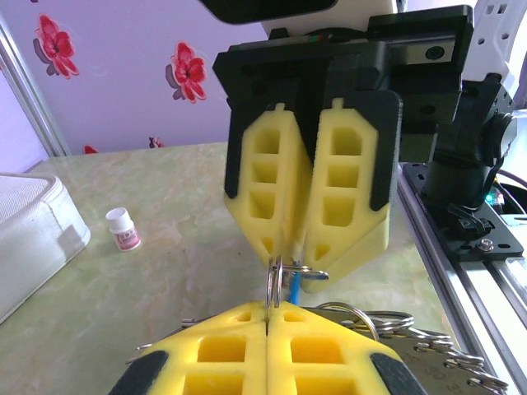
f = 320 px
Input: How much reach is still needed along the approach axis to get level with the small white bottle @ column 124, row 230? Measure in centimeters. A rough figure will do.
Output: 25
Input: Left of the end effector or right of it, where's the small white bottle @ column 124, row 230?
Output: left
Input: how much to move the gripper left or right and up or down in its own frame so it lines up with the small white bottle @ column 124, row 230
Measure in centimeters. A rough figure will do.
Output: 18 left, 16 down
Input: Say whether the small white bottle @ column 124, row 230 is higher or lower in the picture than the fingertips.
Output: higher
